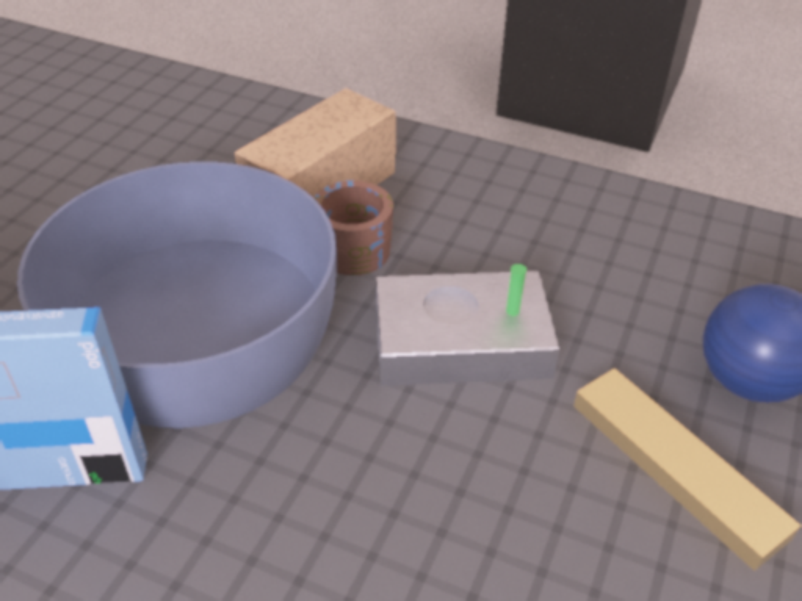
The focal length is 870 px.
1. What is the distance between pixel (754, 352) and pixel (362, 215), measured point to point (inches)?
7.6
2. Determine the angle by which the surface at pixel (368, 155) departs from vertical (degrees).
0
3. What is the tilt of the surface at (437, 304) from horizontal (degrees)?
1
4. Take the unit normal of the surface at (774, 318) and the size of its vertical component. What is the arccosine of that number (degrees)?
23
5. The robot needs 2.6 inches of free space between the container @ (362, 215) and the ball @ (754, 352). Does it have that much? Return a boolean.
true
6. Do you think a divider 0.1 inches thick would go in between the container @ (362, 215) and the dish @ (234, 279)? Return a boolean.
true
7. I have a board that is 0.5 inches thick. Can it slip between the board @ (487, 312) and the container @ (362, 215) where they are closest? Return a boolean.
true
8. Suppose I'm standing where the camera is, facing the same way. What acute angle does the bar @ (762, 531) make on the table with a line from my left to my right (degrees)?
54
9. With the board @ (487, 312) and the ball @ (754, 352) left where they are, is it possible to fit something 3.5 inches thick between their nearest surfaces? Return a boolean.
false
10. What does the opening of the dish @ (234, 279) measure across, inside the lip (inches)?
4.9
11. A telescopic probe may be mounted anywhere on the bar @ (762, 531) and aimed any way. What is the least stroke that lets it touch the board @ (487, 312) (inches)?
0.6
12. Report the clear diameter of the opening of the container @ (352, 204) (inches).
1.2
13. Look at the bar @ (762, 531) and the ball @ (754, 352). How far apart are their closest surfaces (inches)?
1.1
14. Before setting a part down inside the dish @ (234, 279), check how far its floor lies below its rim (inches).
1.6
